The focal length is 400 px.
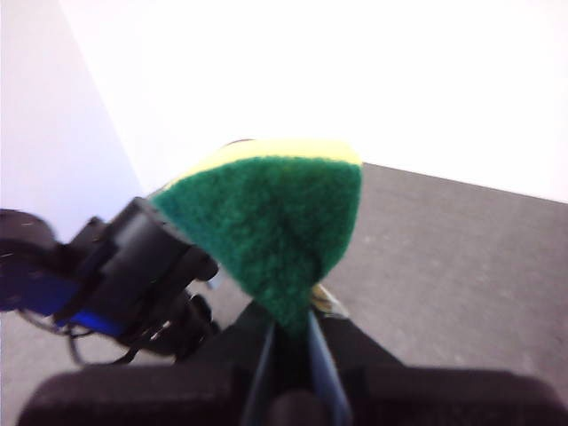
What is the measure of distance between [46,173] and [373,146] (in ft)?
2.37

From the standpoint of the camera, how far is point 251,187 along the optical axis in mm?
95

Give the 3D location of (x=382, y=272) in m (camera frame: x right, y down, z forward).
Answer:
(0.140, 0.092, 0.609)

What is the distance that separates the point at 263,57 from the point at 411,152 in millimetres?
372

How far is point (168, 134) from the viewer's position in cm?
104.8

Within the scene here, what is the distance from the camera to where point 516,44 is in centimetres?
58.3

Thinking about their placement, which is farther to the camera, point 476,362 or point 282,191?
point 476,362

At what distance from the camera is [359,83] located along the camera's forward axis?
2.525ft

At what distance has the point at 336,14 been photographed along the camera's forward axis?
71.2cm

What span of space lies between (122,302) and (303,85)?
0.65 meters

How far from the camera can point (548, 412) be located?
0.05m

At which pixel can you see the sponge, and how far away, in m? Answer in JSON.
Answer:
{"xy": [275, 225], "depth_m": 0.098}

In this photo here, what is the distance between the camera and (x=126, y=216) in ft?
1.02

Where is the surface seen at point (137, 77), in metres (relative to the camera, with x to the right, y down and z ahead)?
(-0.356, -0.311, 0.931)

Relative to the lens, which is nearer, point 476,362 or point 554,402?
point 554,402

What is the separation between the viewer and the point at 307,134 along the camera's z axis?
92.7 cm

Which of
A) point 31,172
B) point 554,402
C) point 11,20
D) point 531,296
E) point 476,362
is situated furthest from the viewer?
point 31,172

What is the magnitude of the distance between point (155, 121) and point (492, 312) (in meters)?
0.85
